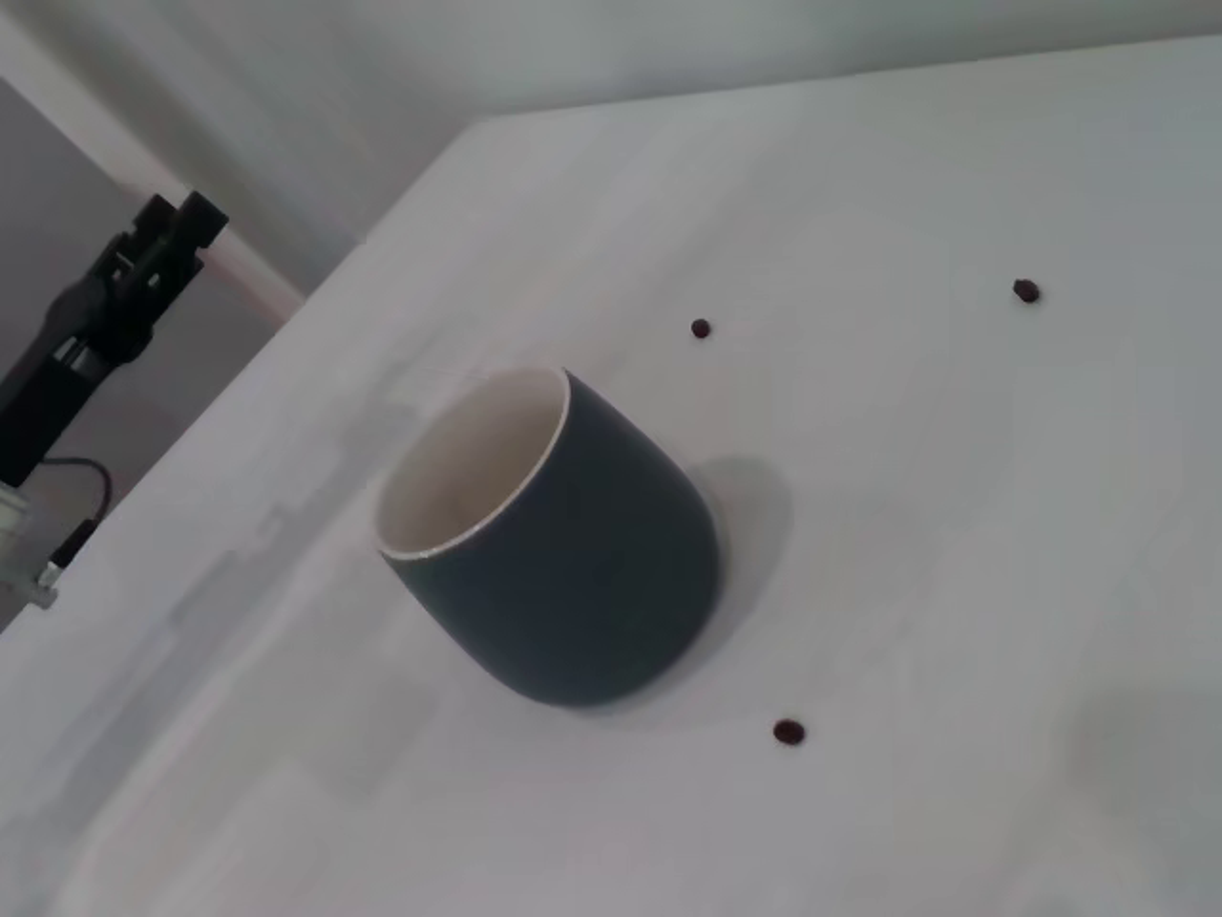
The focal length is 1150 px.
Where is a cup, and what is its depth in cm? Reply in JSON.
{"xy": [552, 547], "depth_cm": 33.9}
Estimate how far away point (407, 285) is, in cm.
72.2
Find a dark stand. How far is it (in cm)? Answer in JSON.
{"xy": [105, 316], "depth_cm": 51.7}
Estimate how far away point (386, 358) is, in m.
0.667
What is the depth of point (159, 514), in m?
0.718
